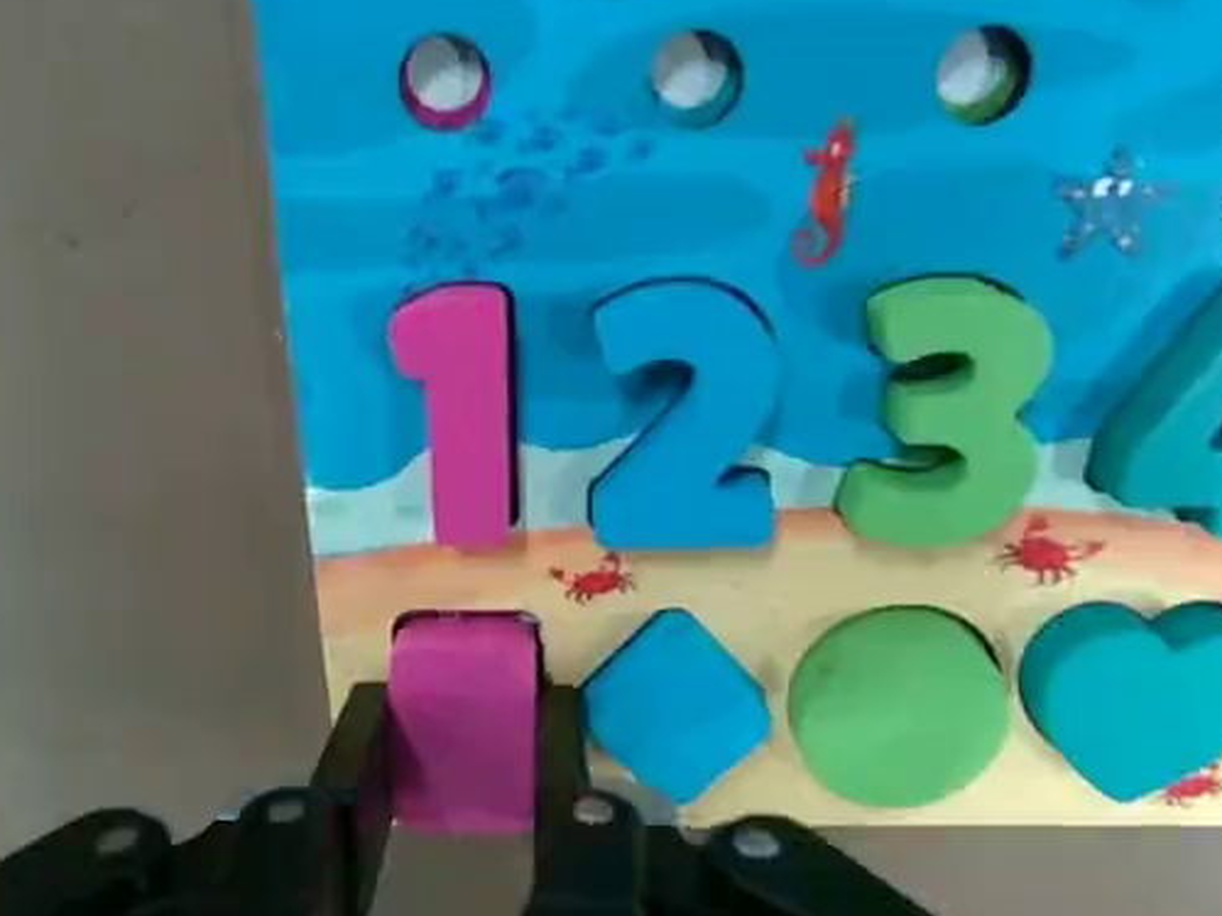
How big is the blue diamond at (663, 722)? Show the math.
Real span ~ 2.5 cm
Edges: (622, 764), (731, 655)
Span in pixels = sqrt((731 - 622)**2 + (764 - 655)**2) = 154 px
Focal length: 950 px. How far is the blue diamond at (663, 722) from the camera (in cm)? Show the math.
Depth = focal length * real span / span in pixels = 950 * 2.5 / 154 = 15.4 cm
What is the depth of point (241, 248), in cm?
13.6
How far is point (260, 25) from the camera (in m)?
0.120
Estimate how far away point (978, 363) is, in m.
0.127
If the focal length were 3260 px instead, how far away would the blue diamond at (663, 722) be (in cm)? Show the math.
Depth = focal length * real span / span in pixels = 3260 * 2.5 / 154 = 52.9 cm
